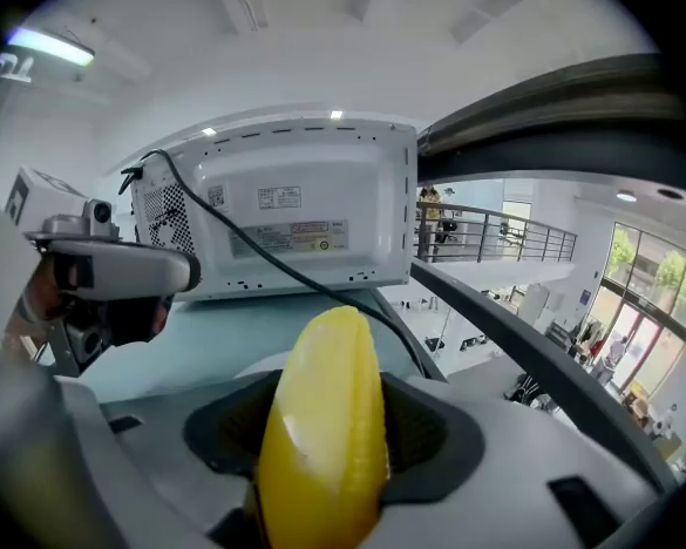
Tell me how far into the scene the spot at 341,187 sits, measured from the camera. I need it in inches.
7.4 inches
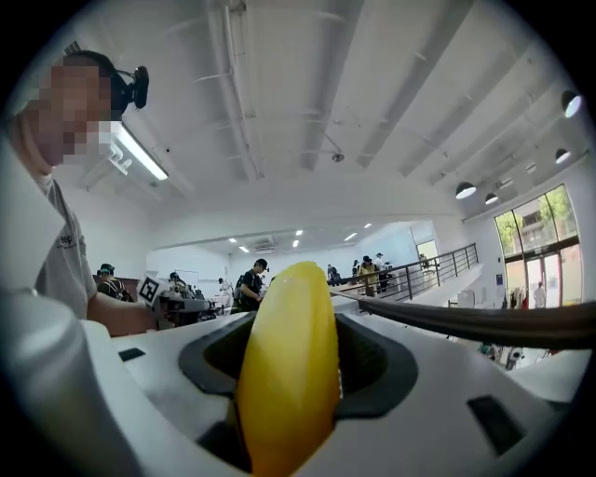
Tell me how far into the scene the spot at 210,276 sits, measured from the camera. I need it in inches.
191.5 inches
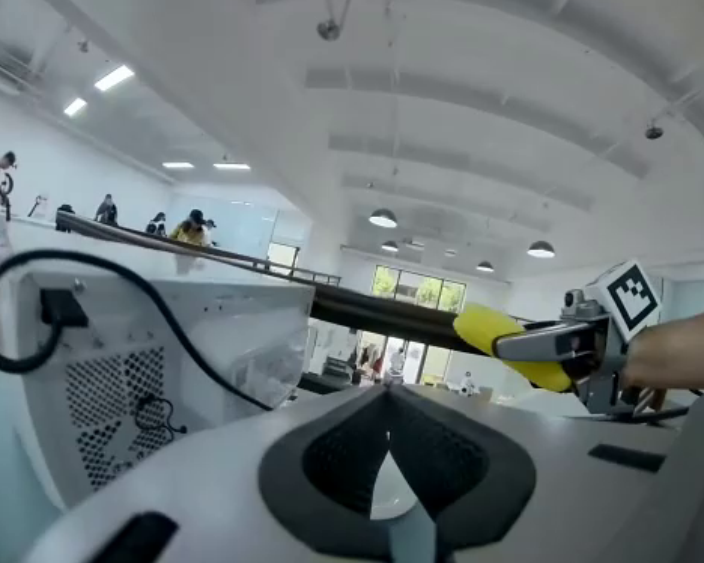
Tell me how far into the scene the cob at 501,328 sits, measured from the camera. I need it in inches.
8.2 inches
